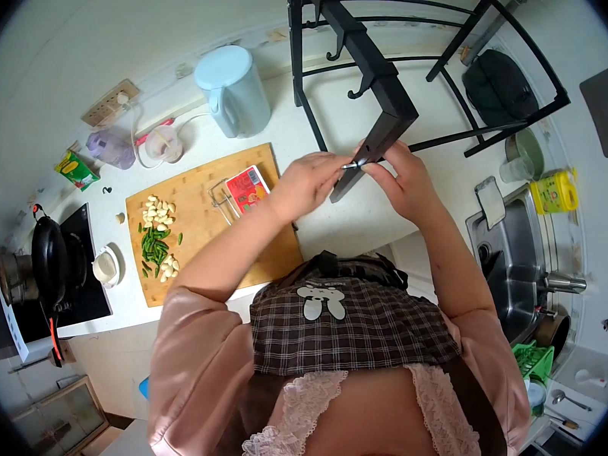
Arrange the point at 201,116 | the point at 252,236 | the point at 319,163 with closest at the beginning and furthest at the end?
the point at 319,163 < the point at 252,236 < the point at 201,116

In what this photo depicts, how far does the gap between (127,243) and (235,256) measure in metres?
0.512

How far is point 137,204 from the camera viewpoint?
583 millimetres

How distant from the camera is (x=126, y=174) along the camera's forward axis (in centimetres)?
60.2

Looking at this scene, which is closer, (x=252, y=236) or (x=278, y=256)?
(x=252, y=236)

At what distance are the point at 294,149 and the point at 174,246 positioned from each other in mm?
423

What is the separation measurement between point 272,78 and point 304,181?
1.736 ft

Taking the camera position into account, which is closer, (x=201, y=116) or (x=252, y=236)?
(x=252, y=236)

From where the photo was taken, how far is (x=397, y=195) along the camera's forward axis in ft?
0.903

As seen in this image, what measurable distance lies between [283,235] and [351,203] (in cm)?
19.1

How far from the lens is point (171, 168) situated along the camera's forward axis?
2.010ft

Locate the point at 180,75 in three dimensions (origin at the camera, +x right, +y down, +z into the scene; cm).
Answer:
(-34.0, -41.3, 46.9)

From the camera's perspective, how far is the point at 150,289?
56.4 cm

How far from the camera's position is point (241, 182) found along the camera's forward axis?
0.545 metres

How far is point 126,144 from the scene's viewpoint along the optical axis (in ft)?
1.879

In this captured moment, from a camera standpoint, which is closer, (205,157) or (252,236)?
(252,236)

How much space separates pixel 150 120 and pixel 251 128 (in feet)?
1.136

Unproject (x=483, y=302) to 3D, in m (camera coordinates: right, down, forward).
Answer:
(0.263, 0.112, 0.255)

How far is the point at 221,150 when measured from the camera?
0.612m

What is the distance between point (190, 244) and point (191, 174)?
197 mm

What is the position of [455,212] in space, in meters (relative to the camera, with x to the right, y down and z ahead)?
(0.466, -0.044, 0.611)

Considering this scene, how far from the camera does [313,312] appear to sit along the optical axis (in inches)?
10.51

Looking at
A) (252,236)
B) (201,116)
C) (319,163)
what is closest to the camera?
(319,163)
